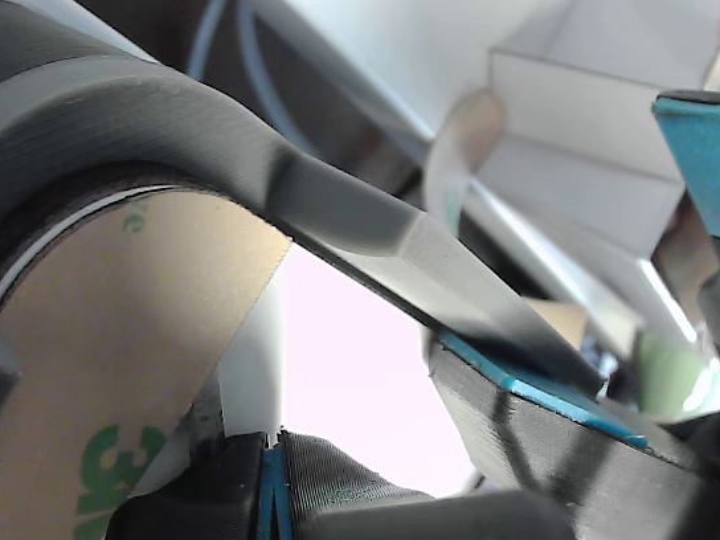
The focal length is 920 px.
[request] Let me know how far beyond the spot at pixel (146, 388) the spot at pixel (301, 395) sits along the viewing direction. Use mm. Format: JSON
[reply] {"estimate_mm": 25}
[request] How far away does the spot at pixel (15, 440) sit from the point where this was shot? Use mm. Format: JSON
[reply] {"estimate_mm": 92}
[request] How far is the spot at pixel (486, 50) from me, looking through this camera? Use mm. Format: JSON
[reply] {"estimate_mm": 295}
